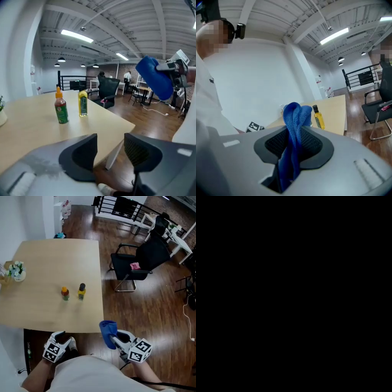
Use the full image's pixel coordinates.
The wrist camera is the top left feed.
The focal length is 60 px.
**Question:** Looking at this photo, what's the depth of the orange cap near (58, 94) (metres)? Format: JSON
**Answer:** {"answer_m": 0.283}

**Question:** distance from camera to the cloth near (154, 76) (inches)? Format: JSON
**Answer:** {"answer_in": 6.2}

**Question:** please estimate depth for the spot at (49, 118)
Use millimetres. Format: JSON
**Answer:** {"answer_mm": 343}

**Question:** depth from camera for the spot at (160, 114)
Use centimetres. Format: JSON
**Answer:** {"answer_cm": 168.0}

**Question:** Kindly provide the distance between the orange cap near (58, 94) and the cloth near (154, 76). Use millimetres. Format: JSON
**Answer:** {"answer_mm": 384}

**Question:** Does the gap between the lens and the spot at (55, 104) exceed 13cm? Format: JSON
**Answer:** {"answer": true}

